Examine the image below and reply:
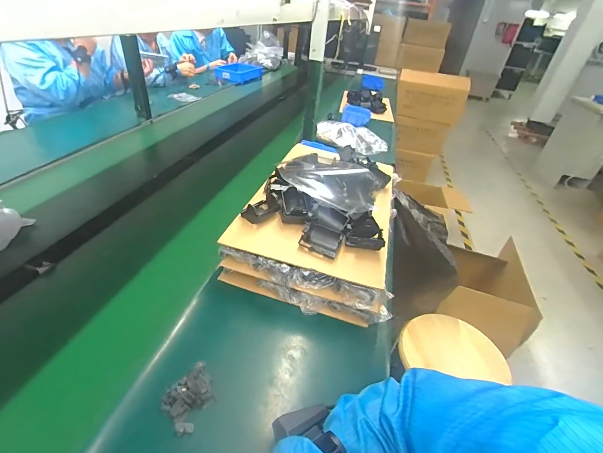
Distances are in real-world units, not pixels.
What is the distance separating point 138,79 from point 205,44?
1.222m

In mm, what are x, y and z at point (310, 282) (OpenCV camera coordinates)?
(15, 97, 544)

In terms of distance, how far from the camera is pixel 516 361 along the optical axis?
1455 millimetres

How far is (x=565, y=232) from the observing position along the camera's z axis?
7.416 feet

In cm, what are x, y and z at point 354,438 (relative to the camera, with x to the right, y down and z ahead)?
(6.1, 24.1, 35.4)

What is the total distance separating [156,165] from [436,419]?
145.9 cm

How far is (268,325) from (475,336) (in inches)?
27.53

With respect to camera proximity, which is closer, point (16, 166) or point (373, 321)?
point (373, 321)

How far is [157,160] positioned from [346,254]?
1.201 meters

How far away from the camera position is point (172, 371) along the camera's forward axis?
0.439 m

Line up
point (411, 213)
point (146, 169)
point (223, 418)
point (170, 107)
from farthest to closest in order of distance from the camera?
point (170, 107) > point (146, 169) > point (411, 213) > point (223, 418)

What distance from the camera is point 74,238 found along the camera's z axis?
2.060 ft

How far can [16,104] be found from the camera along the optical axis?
4.282ft

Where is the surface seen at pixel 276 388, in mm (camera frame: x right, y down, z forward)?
(-38, 240, 460)

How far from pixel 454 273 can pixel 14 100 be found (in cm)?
181.3

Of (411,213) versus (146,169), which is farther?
(146,169)

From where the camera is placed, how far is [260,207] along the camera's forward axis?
25.17 inches

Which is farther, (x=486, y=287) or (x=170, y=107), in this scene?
(x=170, y=107)

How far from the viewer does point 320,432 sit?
0.377m

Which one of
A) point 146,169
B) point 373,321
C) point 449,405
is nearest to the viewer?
point 449,405

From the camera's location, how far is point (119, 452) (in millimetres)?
359

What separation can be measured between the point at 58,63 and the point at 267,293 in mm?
1330

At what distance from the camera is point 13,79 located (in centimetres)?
123.6
